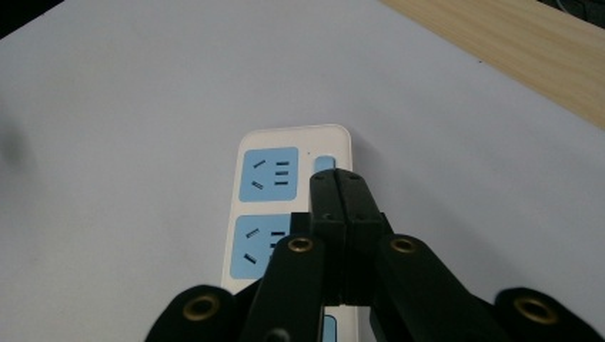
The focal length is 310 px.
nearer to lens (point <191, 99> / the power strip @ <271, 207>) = the power strip @ <271, 207>
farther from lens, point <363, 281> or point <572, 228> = point <572, 228>
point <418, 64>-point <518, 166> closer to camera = point <518, 166>
